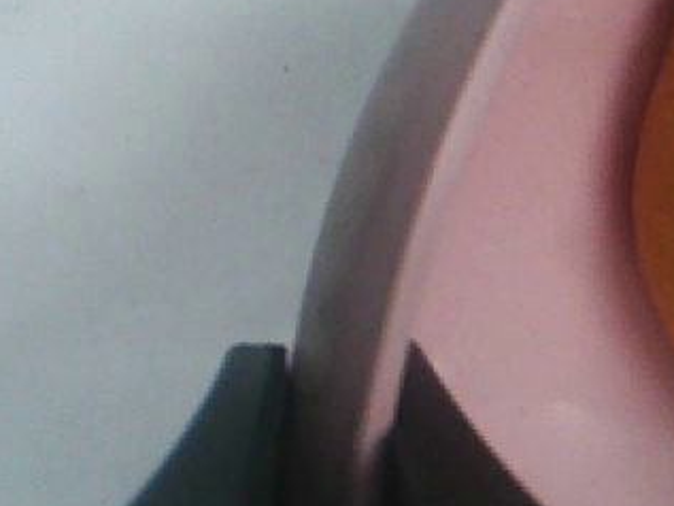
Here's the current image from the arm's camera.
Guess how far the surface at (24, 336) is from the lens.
259 mm
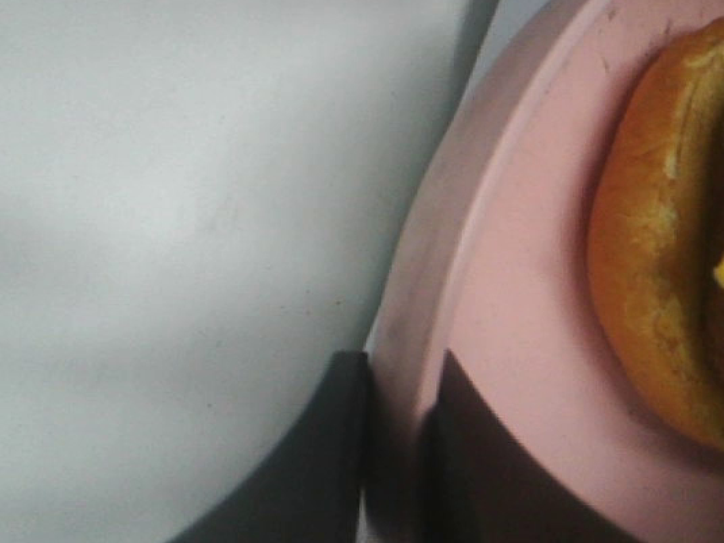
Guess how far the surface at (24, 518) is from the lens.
189 mm
